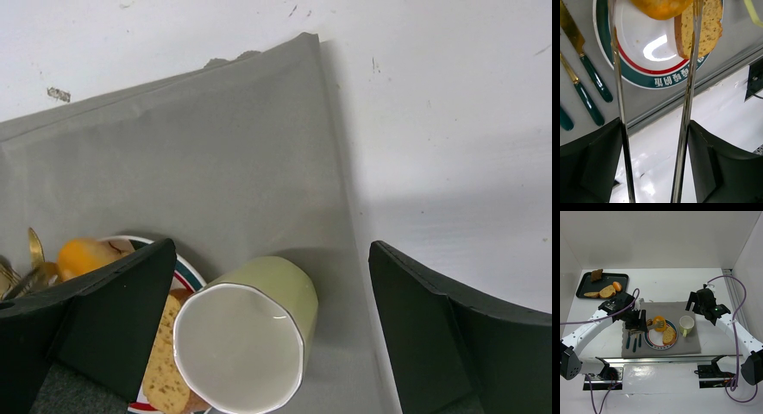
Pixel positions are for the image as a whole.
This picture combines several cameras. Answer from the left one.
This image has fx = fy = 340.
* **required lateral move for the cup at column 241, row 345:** left
